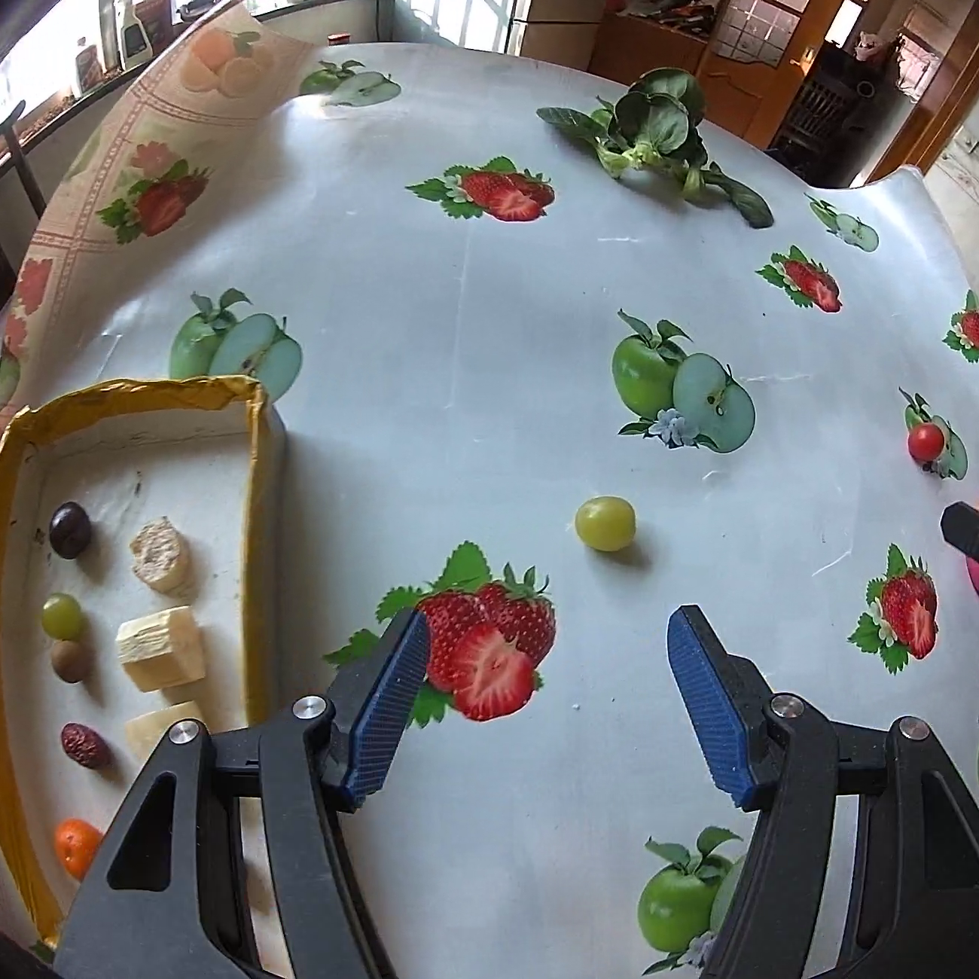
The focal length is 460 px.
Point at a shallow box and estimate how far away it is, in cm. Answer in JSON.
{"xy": [255, 528], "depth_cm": 14.7}
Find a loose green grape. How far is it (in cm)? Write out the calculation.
Pixel: (605, 522)
Endpoints: (574, 524), (636, 524)
Apparent span = 636 - 574 = 62 px
Physical span: about 2.7 cm
Depth = focal length * physical span / apparent span = 460 * 2.7 / 62 = 20.0 cm
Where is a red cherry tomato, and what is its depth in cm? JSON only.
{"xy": [927, 441], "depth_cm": 25.4}
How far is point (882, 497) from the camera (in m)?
0.25
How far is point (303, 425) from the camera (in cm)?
19.9
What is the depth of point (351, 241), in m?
0.22
